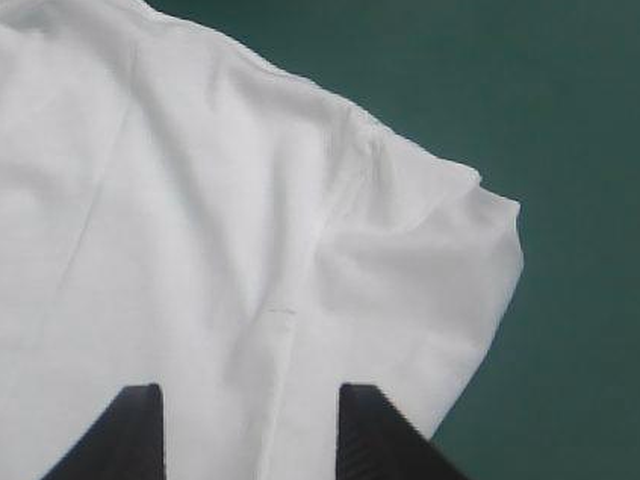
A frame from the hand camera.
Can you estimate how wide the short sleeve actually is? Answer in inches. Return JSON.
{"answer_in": 3.4}
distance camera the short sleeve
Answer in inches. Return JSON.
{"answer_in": 13.2}
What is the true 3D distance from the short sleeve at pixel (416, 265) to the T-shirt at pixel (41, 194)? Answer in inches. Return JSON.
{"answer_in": 7.2}
